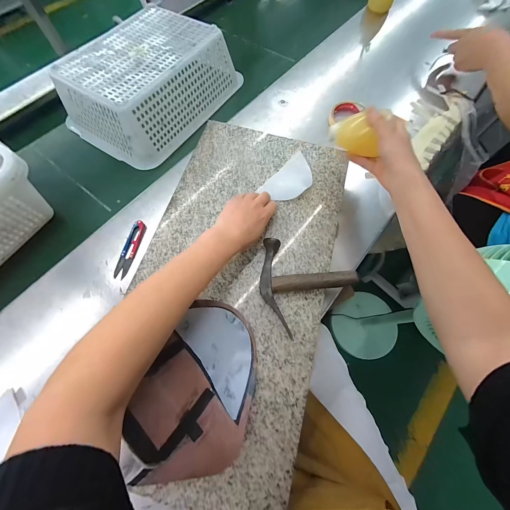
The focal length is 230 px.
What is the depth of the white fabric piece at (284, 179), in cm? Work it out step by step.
Edge pixels: (257, 193), (301, 151)
True size ≈ 11.2 cm
Size in the image = sqrt((301 - 257)^2 + (193 - 151)^2) = 61 px
Distance from the camera = focal length * true size / size in the image = 230 * 11.2 / 61 = 42.2 cm
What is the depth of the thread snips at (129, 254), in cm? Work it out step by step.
Edge pixels: (139, 220), (115, 278)
True size ≈ 11.0 cm
Size in the image = sqrt((139 - 115)^2 + (278 - 220)^2) = 63 px
Distance from the camera = focal length * true size / size in the image = 230 * 11.0 / 63 = 40.2 cm
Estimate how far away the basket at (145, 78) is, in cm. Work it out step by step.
Edge pixels: (66, 126), (221, 31)
True size ≈ 42.9 cm
Size in the image = sqrt((221 - 66)^2 + (126 - 31)^2) = 182 px
Distance from the camera = focal length * true size / size in the image = 230 * 42.9 / 182 = 54.2 cm
